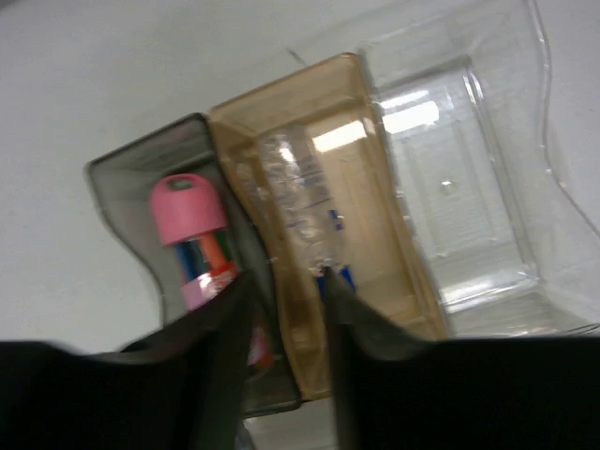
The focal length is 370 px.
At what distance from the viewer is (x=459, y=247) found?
0.23 m

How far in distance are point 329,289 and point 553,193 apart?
18.3 cm

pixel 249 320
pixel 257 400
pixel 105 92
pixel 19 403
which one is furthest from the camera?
pixel 105 92

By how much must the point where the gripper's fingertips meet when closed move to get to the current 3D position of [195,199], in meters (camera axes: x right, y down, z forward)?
(-0.058, -0.036, 0.072)

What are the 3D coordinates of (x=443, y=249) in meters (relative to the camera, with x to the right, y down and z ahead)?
(0.091, 0.014, 0.236)

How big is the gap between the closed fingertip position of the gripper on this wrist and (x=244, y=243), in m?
0.08

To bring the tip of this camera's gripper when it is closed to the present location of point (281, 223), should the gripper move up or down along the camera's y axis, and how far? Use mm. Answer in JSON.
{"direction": "up", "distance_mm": 22}

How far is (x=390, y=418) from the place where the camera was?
4.1 cm

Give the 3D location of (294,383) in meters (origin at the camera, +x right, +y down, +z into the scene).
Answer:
(-0.004, 0.081, 0.191)

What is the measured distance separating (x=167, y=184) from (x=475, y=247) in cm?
19.5

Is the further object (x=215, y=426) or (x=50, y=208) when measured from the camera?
(x=50, y=208)

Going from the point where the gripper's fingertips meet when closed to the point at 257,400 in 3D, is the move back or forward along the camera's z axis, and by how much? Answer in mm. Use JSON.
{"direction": "forward", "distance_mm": 53}

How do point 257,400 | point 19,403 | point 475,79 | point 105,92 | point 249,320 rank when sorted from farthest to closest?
point 105,92, point 475,79, point 257,400, point 249,320, point 19,403

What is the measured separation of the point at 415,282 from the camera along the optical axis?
9.53 inches

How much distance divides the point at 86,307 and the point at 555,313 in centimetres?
33.2

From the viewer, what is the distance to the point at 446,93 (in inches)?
8.97

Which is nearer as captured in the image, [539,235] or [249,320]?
[249,320]

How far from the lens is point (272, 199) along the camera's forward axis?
251 mm

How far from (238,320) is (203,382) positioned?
33 mm

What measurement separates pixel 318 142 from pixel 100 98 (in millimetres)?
167

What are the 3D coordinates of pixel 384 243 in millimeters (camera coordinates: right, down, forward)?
(54, 10, 243)

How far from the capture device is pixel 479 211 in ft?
0.76

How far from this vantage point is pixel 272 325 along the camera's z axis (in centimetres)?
20.3

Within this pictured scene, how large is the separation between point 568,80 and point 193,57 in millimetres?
239

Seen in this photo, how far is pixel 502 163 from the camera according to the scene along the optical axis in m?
0.23

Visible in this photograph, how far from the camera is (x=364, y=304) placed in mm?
102

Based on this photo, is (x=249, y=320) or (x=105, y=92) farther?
(x=105, y=92)
